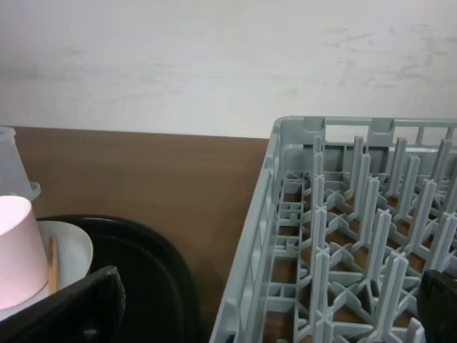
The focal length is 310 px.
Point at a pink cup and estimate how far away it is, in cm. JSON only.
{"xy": [6, 252], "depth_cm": 25.2}
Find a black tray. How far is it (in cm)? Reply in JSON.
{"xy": [132, 248], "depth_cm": 35.7}
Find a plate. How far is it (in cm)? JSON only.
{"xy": [75, 248], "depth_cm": 34.5}
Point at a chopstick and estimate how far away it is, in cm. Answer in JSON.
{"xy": [52, 267], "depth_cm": 31.1}
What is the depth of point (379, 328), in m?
0.24
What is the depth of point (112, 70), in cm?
64.0
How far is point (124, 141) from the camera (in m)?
0.66
